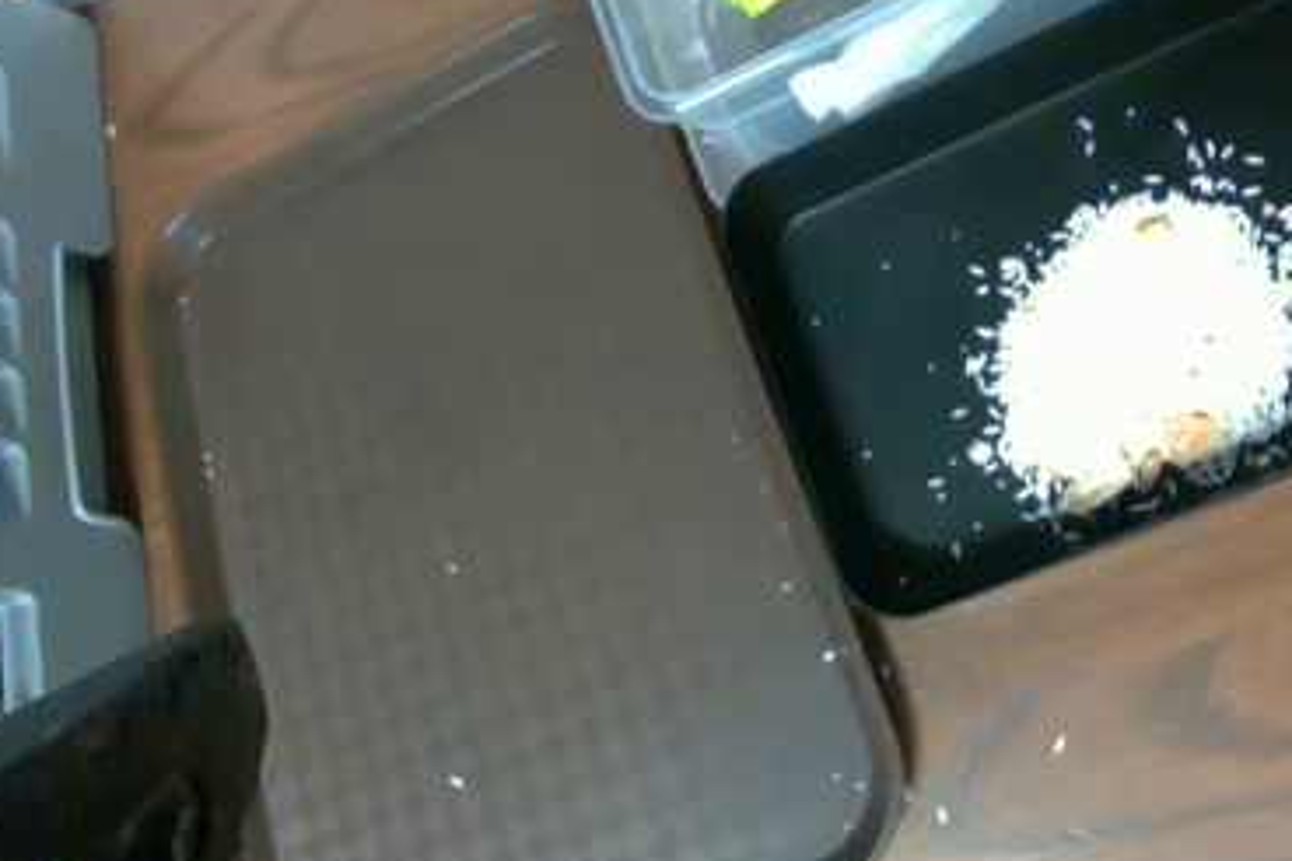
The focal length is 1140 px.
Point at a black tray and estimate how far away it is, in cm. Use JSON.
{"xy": [1286, 47], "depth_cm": 44.1}
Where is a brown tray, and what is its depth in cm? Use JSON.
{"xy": [502, 540], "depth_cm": 49.7}
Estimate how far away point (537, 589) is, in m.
0.486
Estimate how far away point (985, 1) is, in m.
0.430
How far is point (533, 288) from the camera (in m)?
0.523
